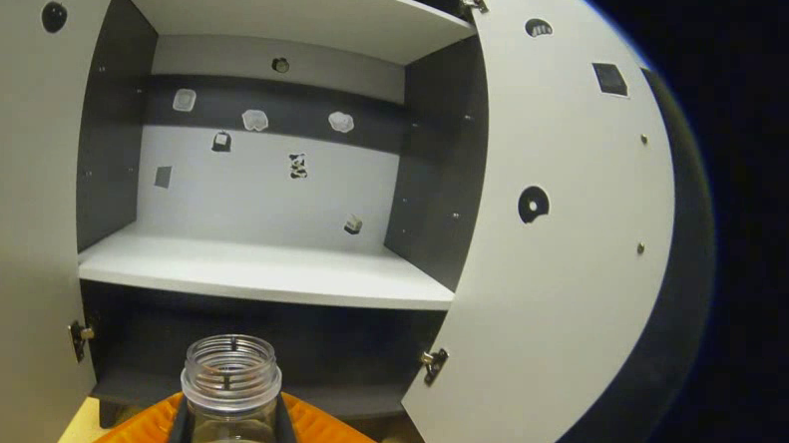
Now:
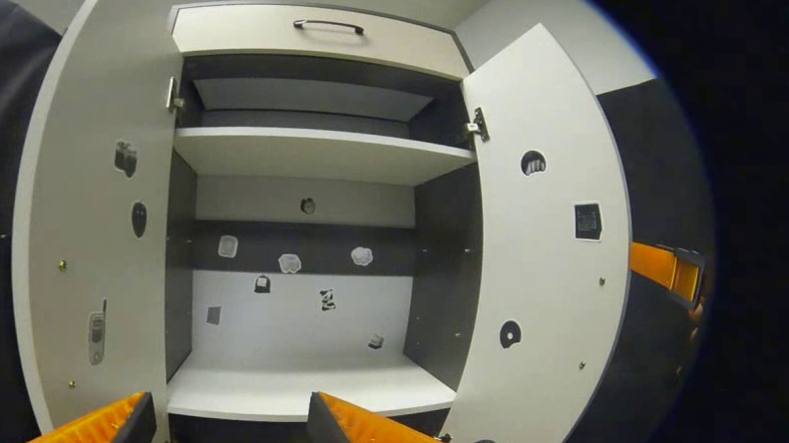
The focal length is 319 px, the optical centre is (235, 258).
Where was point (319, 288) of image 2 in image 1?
[289, 152]
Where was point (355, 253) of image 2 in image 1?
[333, 118]
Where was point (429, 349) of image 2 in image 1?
[418, 238]
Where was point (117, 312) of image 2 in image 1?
[0, 105]
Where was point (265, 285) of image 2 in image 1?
[225, 143]
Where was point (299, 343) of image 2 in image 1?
[262, 219]
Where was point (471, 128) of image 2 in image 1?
[468, 3]
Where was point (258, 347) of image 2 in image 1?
[214, 221]
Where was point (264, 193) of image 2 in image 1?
[232, 50]
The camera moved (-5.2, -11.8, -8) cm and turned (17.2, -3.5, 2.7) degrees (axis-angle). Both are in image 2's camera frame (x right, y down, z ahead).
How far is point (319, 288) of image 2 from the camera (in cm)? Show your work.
In image 1: (289, 152)
Lens distortion: too large to triangulate
Depth by eye: about 65.2 cm
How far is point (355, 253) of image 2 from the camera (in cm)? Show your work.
In image 1: (333, 118)
Lens distortion: too large to triangulate
Depth by eye: about 64.5 cm
